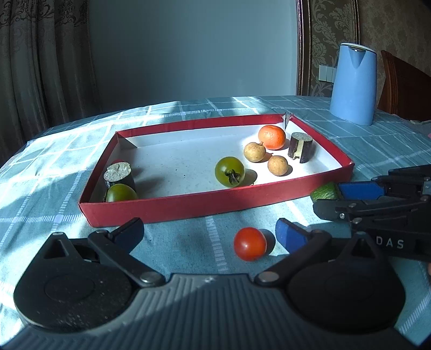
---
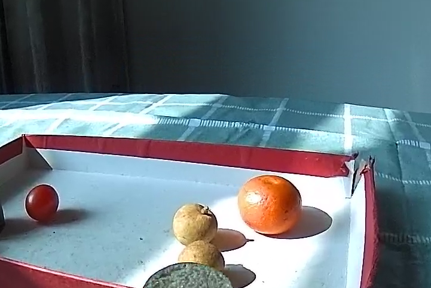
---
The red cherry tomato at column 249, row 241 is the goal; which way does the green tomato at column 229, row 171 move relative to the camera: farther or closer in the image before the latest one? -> Closer
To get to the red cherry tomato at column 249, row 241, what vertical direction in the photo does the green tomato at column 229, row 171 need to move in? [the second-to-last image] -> Down
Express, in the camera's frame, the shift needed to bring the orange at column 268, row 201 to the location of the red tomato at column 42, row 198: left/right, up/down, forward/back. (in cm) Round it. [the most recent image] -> Left 16 cm, then up 0 cm, then forward 3 cm
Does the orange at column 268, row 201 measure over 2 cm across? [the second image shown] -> Yes
